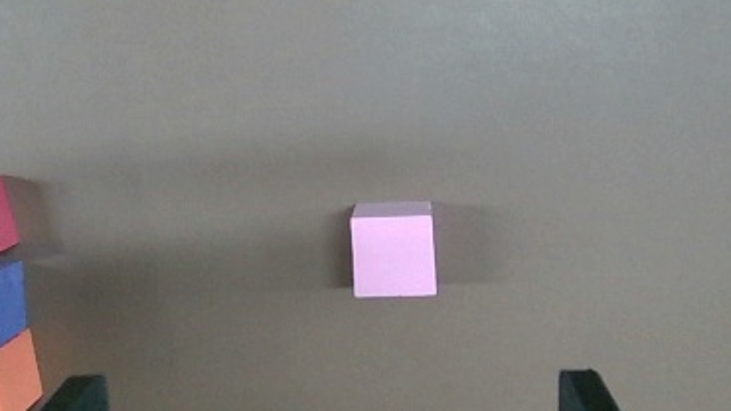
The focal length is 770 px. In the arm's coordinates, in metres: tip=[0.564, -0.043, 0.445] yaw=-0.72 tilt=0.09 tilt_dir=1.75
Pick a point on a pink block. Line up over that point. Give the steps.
Pink block: pixel (392, 232)
Spot straight below the gripper: (408, 147)
Error right in the picture: about -0.010 m
Error up in the picture: about -0.055 m
Picture right, in the arm's axes = (cos(yaw), sin(yaw)) = (cos(-0.72), sin(-0.72)) = (0.752, -0.659)
Picture up, in the arm's axes = (-sin(yaw), cos(yaw)) = (0.659, 0.752)
Move = error right * picture right + error up * picture up = -0.010 * (0.752, -0.659) + (-0.055) * (0.659, 0.752) = (-0.044, -0.035) m
Target = tip + move = (0.564, -0.043) + (-0.044, -0.035) = (0.520, -0.078) m
Distance to move = sqrt((-0.044)^2 + (-0.035)^2) = 0.056 m
Lined up to begin with (within 0.02 m)? 0.056 >= 0.02, so no
